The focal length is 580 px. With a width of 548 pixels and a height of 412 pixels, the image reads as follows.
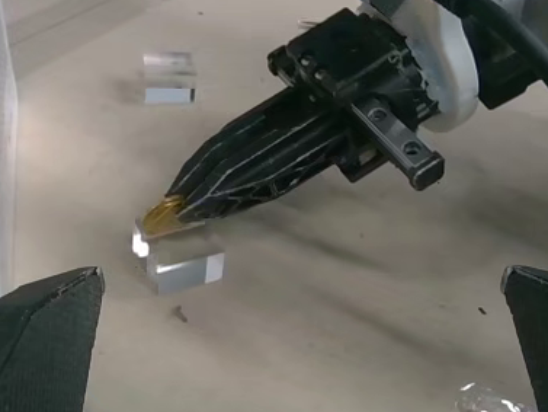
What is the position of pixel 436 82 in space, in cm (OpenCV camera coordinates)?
(5.9, -4.4, 21.5)

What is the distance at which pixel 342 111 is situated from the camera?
0.718ft

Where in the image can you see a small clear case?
(186, 268)

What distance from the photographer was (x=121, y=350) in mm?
206

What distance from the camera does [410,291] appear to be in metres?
0.25

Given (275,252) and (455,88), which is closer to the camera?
(455,88)

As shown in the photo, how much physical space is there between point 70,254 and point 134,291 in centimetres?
3.4

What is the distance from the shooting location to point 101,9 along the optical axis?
41.9 centimetres

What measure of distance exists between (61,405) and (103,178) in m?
0.21

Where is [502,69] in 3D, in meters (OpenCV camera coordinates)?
(0.086, -0.051, 0.224)

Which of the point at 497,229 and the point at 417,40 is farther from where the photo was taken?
the point at 497,229

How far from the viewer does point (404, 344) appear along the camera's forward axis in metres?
0.23

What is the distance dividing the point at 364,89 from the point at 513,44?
5.1cm

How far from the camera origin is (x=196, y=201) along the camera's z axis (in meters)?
0.23

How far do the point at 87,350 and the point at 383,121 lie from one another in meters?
0.14

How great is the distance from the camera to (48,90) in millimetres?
330

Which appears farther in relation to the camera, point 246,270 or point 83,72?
point 83,72

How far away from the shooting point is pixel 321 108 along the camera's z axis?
0.23 meters
